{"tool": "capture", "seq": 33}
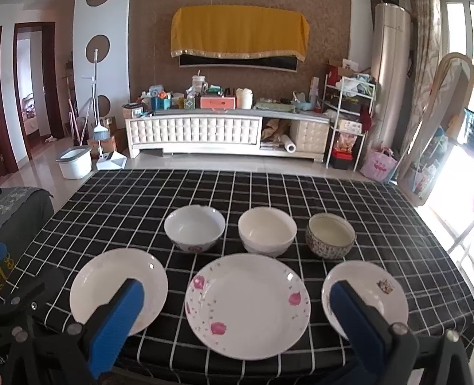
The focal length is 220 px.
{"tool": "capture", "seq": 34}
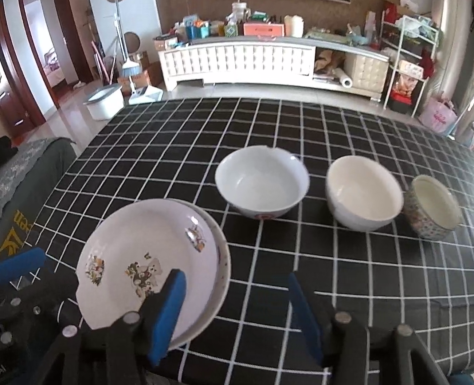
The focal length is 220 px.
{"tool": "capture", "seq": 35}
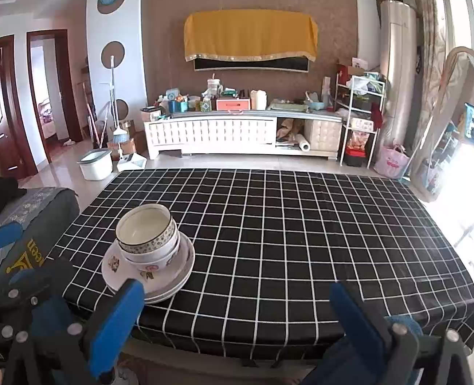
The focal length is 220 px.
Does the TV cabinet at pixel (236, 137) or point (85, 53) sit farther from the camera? Point (85, 53).
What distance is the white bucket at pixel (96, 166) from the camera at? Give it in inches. 64.3 in.
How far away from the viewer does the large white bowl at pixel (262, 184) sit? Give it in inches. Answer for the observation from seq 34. 12.3 in.
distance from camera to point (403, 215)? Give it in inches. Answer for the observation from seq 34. 11.2 in.
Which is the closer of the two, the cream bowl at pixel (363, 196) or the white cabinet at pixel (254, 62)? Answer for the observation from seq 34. The cream bowl.
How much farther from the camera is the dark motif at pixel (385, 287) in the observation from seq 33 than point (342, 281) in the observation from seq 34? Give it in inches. 3.8 in.
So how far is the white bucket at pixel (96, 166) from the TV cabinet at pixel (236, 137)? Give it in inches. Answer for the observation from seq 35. 49.3 in.
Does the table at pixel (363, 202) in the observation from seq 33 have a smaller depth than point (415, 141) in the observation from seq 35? Yes.
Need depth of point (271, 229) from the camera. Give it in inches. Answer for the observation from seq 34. 11.4 in.
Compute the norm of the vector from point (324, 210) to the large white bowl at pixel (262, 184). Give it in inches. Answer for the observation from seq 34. 3.8 in.
